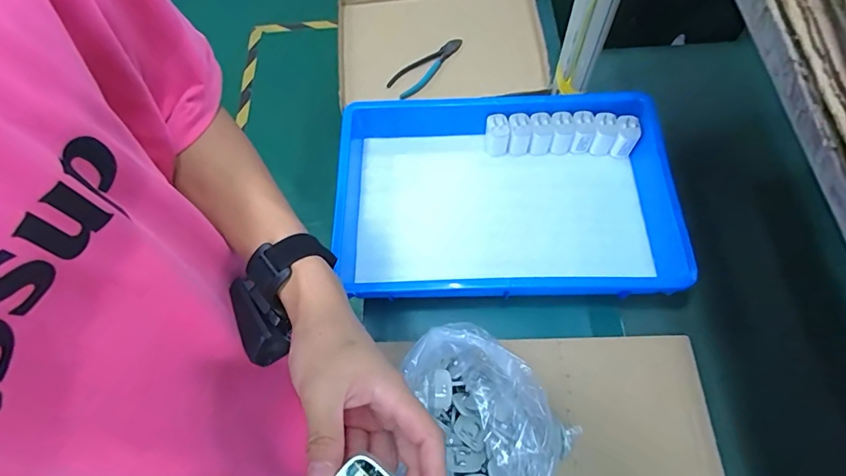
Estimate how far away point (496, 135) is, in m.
0.680
